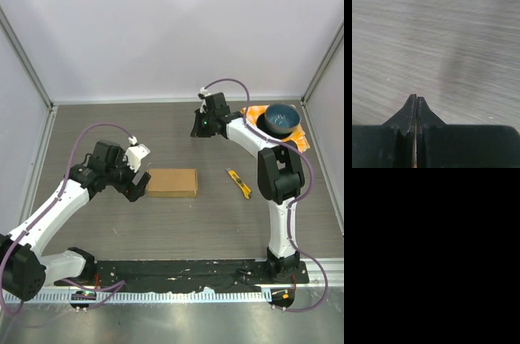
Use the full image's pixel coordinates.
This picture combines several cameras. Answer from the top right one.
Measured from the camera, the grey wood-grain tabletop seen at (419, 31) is 0.216 m away.
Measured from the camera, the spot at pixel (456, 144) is 0.032 m away.
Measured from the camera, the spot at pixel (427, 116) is 0.091 m away.
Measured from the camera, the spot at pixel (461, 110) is 0.220 m away.
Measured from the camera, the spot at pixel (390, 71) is 0.238 m away.
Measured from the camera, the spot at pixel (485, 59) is 0.201 m away.
